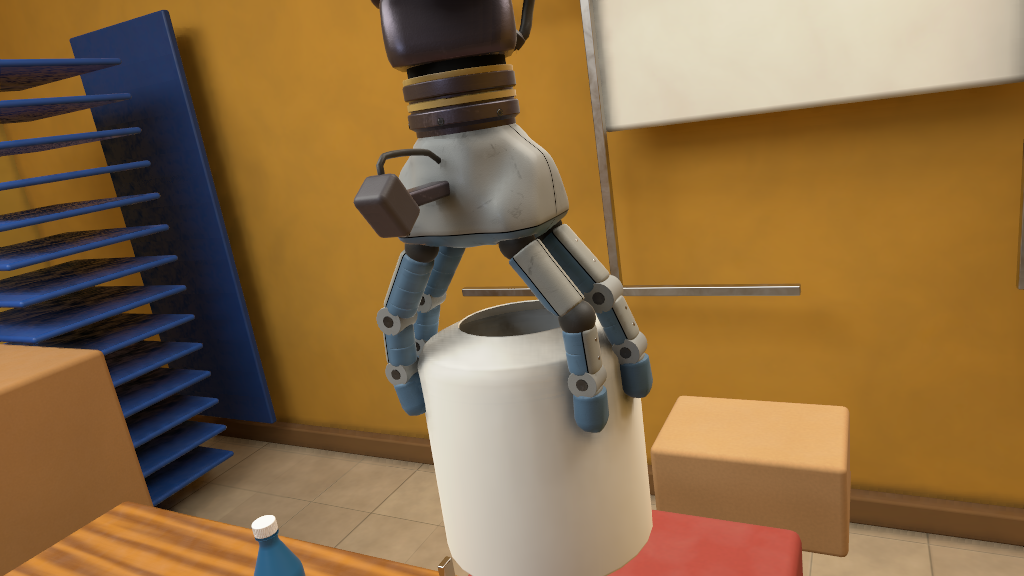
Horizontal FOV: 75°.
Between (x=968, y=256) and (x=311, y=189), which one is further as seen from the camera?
(x=311, y=189)

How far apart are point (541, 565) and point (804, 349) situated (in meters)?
2.01

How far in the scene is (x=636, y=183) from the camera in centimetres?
224.3

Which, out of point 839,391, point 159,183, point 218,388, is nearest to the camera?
point 839,391

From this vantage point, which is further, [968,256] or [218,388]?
[218,388]

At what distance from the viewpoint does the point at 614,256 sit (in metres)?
2.13

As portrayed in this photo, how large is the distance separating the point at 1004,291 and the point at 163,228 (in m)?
2.92

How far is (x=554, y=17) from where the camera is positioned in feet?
7.21

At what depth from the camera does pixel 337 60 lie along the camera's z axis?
8.611 feet

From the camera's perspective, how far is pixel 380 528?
257.5 centimetres

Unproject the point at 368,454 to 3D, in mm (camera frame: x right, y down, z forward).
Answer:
(-669, 777, 3139)

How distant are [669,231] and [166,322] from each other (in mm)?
2047

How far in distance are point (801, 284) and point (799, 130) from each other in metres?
0.47

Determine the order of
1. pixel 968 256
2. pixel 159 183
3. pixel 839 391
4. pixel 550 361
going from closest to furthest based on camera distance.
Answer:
pixel 550 361
pixel 968 256
pixel 839 391
pixel 159 183

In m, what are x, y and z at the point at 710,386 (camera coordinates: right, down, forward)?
(0.692, 0.343, 2.344)

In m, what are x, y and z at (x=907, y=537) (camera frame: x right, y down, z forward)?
(1.239, 0.782, 2.108)

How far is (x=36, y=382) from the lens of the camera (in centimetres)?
152.5

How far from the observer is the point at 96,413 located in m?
1.64

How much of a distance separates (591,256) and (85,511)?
1.73 metres

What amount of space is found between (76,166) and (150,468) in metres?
1.84

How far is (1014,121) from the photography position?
68.81 inches

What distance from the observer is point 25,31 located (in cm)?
341.2

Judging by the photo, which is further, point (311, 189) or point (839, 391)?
point (311, 189)
